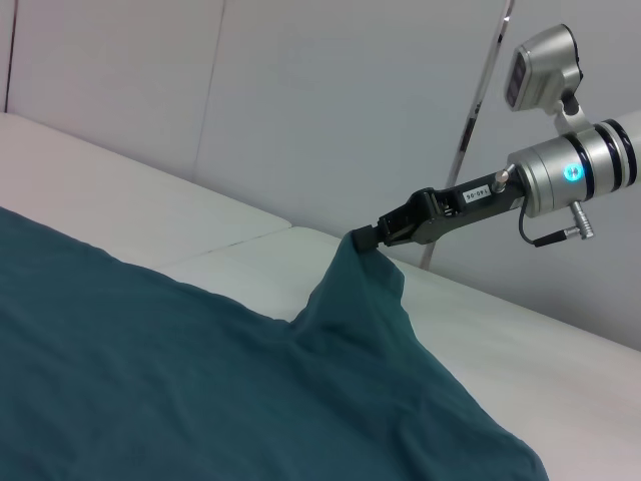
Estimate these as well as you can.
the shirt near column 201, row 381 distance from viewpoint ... 41.2 centimeters
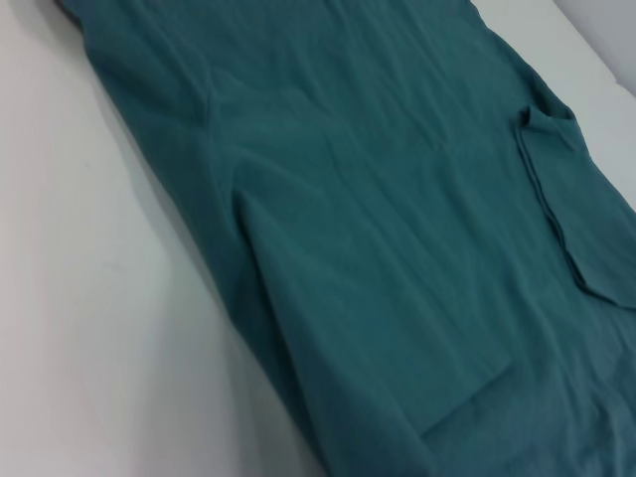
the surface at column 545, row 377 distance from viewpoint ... 31.3 centimeters
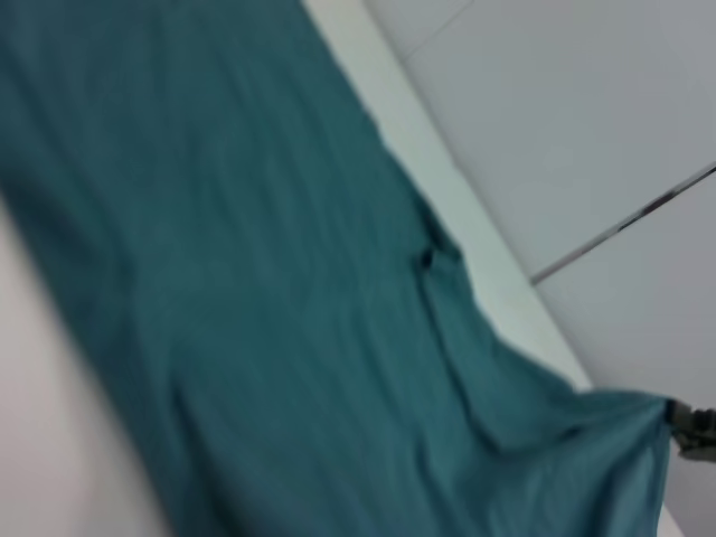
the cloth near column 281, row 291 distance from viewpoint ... 35.6 centimeters
